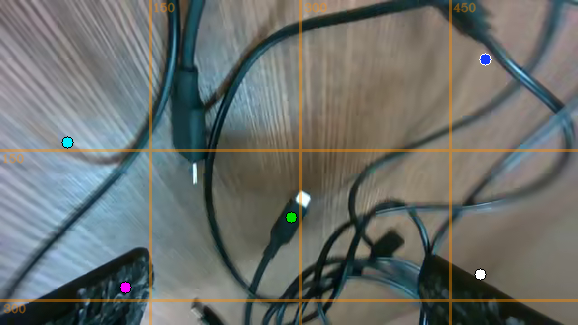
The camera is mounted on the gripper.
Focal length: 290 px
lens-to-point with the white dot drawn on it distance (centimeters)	65.1
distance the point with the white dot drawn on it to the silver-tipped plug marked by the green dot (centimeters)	65.8
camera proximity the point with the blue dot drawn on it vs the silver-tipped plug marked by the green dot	point with the blue dot drawn on it
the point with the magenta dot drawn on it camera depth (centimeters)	8.0
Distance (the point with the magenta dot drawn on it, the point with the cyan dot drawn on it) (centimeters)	6.9
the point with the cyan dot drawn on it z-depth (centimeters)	11.4
